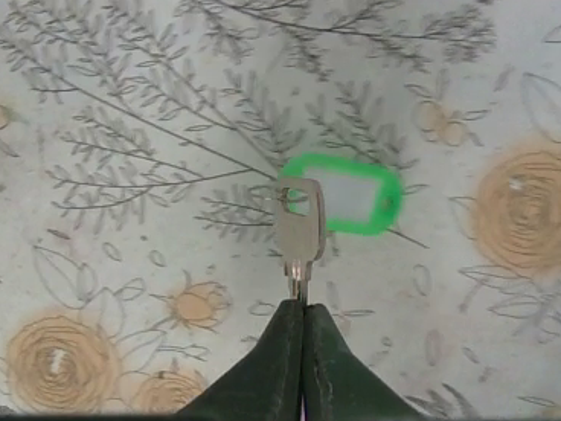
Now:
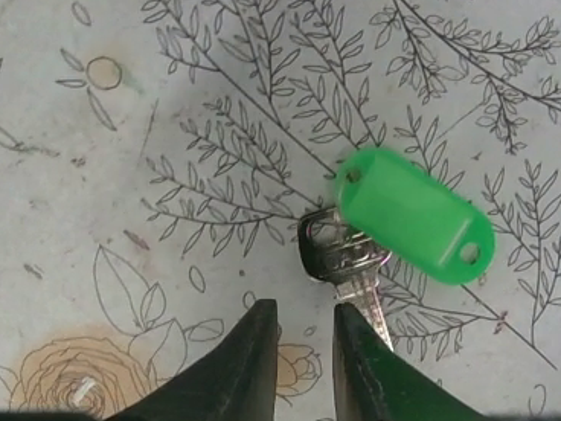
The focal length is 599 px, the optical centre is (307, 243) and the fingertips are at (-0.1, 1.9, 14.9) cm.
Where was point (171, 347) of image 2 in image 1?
[110, 309]
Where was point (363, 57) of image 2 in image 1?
[179, 43]
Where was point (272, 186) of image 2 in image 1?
[143, 164]
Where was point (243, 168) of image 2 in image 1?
[117, 156]
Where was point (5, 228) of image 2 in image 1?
out of view
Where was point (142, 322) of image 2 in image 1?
[83, 296]
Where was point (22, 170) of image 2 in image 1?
out of view
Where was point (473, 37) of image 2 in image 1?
out of view
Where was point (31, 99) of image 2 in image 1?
out of view
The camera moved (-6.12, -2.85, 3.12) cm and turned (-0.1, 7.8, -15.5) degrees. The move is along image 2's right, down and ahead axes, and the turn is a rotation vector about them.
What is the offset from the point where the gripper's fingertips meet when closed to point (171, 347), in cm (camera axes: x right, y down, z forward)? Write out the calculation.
In image 1: (110, 309)
Lens distortion: small
Without the rotation = (110, 309) rotated by (0.1, -7.8, 15.5) degrees = (5, 242)
Parallax in x = 5 - 171 = -166 px
Pixels from centre = 5 - 307 = -302 px
Depth = (focal length * move right - pixels from centre * move ahead) / parallax = (599 * (-6.12) - (-302) * 3.12) / (-166) = (-3665.88 - (-942.24)) / (-166) = -2723.64 / (-166) = 16.4 cm
Right of the camera = (x - centre x) * depth / focal length = (171 - 307) * 16.4 / 599 = -3.7 cm
Down from the camera = (y - centre y) * depth / focal length = (347 - 243) * 16.4 / 599 = 2.8 cm
Offset = (right, down, depth) - fingertips = (-3.7, 2.8, 16.4) - (-0.1, 1.9, 14.9) = (-3.6, 0.9, 1.5) cm
Between the fingers? maybe
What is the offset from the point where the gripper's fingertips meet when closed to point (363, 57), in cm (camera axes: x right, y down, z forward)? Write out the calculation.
In image 1: (179, 43)
Lens distortion: small
Without the rotation = (179, 43) rotated by (0.1, -7.8, 15.5) degrees = (153, -4)
Parallax in x = 153 - 363 = -210 px
Pixels from centre = 153 - 307 = -154 px
Depth = (focal length * move right - pixels from centre * move ahead) / parallax = (599 * (-6.12) - (-154) * 3.12) / (-210) = (-3665.88 - (-480.48)) / (-210) = -3185.4 / (-210) = 15.2 cm
Right of the camera = (x - centre x) * depth / focal length = (363 - 307) * 15.2 / 599 = 1.4 cm
Down from the camera = (y - centre y) * depth / focal length = (57 - 243) * 15.2 / 599 = -4.7 cm
Offset = (right, down, depth) - fingertips = (1.4, -4.7, 15.2) - (-0.1, 1.9, 14.9) = (1.5, -6.6, 0.3) cm
Between the fingers? no
